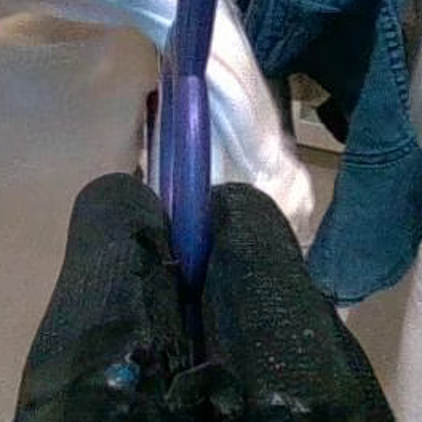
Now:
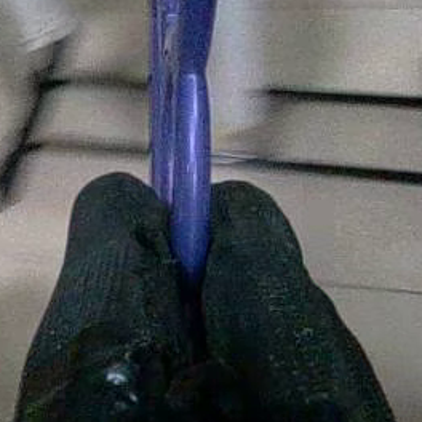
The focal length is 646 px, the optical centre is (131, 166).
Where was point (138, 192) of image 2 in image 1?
on the gripper
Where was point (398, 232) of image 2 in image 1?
out of view
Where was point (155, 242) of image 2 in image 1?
on the gripper
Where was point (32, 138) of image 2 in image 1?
hidden
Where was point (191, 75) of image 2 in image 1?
on the gripper
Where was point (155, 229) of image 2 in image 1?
on the gripper
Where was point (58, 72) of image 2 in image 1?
hidden
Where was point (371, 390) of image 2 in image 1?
on the gripper
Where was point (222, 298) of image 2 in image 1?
on the gripper
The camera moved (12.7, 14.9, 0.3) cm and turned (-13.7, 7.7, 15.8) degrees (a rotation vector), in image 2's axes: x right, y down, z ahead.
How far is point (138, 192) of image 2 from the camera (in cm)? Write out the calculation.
Same point in image 1: it moves with the camera, so can't triangulate
Estimated depth ≈ 8.3 cm
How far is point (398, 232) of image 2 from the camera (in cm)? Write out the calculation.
Same point in image 1: out of view, so can't triangulate
Estimated depth ≈ 82.3 cm
